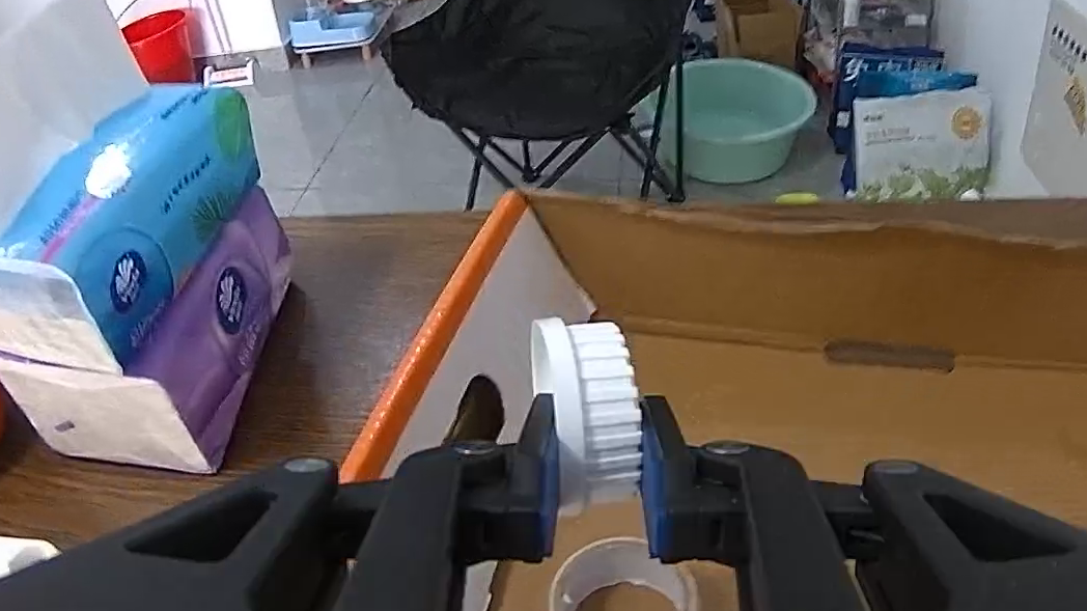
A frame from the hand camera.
**Question:** From this vantage point, how far off is the cardboard box at (x=759, y=24)?
1: 952.2 cm
2: 199.5 cm
3: 435.8 cm
**Answer:** 2

**Question:** From this vantage point, how far off is the round white ribbed cap?
1: 13.6 cm
2: 26.2 cm
**Answer:** 1

**Question:** Width of the round white ribbed cap please.
**Answer:** 1.5 cm

**Question:** What's the physical length of the round white ribbed cap?
1: 6.9 cm
2: 2.2 cm
3: 3.3 cm
4: 4.7 cm
**Answer:** 3

